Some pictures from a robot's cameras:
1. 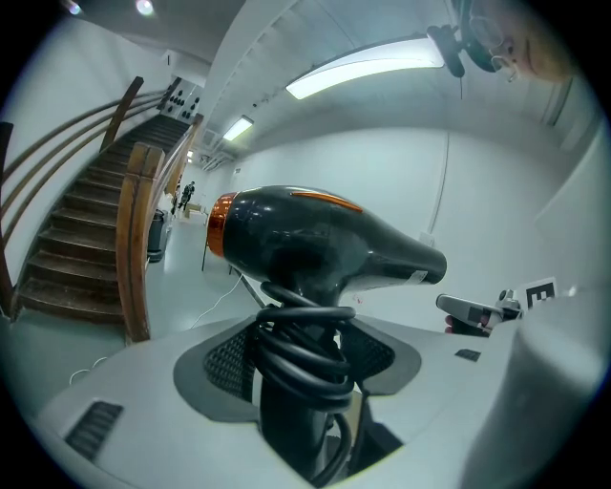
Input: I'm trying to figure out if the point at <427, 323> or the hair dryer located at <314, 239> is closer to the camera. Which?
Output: The hair dryer located at <314, 239>.
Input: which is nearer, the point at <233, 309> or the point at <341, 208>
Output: The point at <341, 208>.
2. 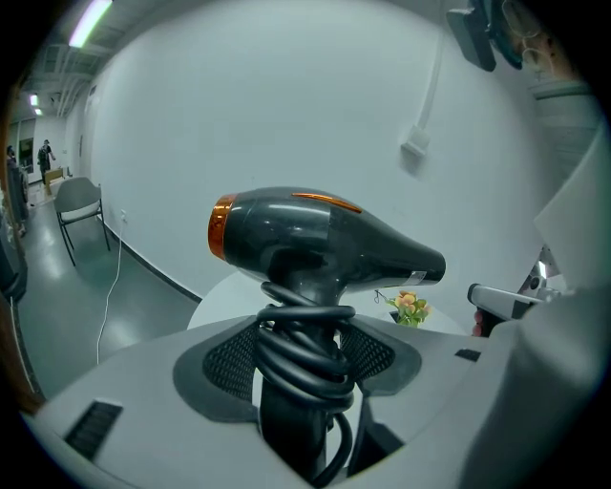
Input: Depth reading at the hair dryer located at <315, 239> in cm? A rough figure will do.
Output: 9cm.
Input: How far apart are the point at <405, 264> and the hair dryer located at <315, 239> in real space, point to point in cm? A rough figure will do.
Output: 7cm.
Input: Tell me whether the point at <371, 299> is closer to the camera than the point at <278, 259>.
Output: No.
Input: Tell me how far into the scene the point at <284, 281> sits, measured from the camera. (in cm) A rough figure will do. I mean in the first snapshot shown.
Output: 10cm.
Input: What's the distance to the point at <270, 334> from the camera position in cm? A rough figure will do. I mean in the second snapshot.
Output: 7cm.
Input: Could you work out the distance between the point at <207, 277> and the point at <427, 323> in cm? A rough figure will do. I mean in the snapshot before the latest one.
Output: 242cm.
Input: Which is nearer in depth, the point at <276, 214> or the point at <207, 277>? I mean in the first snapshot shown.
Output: The point at <276, 214>.
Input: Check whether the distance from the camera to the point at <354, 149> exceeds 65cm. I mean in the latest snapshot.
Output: No.
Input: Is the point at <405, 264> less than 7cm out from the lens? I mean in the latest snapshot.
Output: No.
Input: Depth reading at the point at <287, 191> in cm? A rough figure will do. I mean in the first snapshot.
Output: 11cm.
